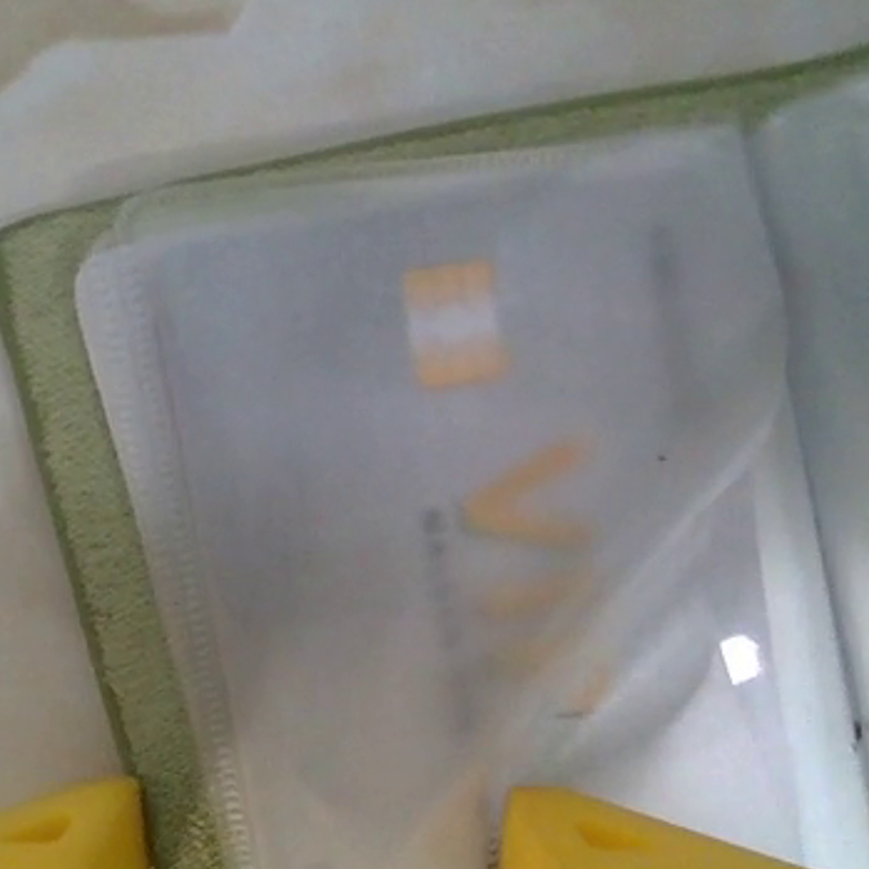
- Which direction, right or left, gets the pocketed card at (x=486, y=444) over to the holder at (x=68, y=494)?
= left
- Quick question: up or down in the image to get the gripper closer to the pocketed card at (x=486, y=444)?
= up
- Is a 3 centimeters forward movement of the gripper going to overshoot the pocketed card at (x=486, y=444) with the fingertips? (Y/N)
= Y
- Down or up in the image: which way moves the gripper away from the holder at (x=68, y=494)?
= down
